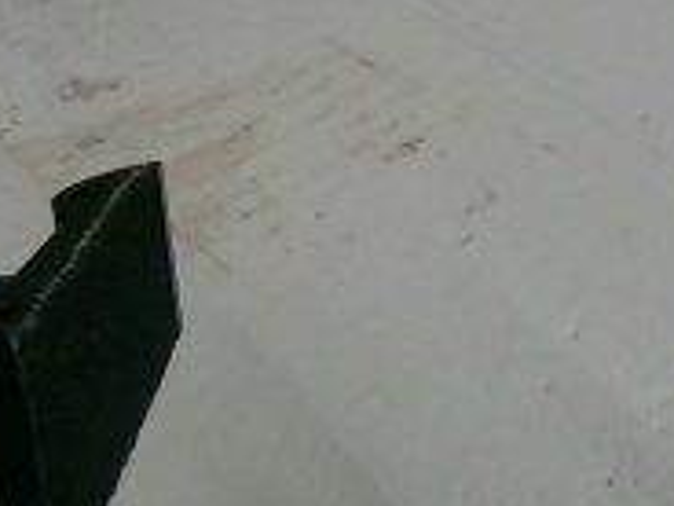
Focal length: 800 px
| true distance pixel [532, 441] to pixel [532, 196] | 9 cm |
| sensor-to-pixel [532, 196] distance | 24 cm |
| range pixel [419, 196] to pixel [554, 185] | 4 cm |
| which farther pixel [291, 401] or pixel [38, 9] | Pixel [38, 9] |
